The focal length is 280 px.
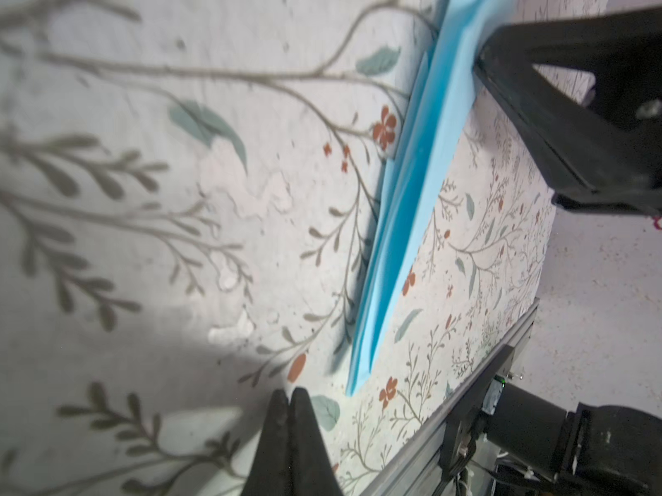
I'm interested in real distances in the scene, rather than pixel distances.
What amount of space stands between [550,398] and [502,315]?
349 mm

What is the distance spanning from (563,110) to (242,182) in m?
0.137

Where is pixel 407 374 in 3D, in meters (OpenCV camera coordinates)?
(0.045, 0.073, 0.182)

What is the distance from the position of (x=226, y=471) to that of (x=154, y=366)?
0.159 ft

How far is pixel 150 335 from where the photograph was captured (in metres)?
0.060

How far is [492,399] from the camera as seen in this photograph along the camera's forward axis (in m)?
0.317

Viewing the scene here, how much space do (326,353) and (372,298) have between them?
1.16 inches

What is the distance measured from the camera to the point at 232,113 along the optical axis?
0.065 m

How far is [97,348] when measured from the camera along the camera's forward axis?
5.2cm

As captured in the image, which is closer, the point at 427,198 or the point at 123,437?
the point at 123,437

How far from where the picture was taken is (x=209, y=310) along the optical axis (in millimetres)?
70

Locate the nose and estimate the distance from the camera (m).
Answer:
[362,365], 0.126 m

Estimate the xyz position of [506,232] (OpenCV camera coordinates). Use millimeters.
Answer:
(165, -14, 296)

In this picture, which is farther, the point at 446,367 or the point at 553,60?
the point at 446,367

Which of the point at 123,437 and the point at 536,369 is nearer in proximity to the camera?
the point at 123,437

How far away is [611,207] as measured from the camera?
0.522ft

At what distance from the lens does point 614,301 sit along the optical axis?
0.522 meters

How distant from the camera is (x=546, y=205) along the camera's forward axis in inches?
16.97
